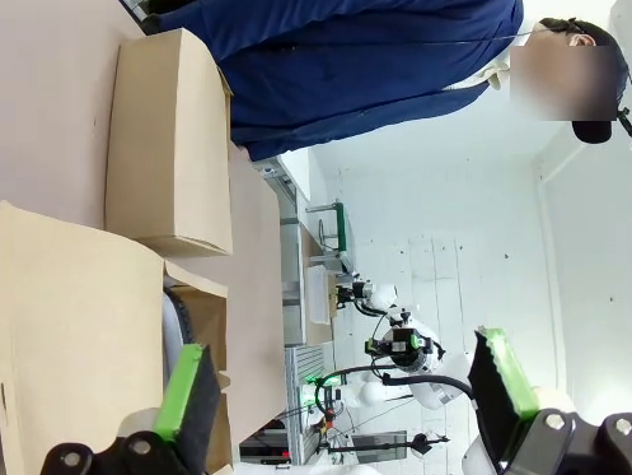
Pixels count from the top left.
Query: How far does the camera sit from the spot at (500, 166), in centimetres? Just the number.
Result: 406.2
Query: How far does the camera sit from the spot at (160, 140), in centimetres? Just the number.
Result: 45.6
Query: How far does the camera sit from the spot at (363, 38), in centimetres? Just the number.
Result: 73.8
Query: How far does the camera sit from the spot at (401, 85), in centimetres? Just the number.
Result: 80.3
